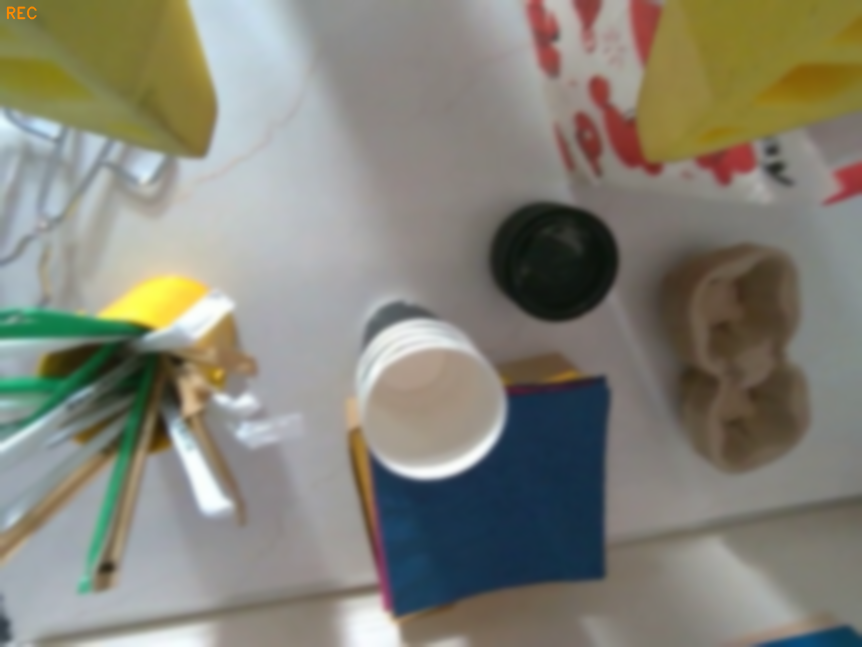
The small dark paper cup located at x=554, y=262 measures 9.7 centimetres across.
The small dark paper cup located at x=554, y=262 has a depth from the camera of 42.2 centimetres.
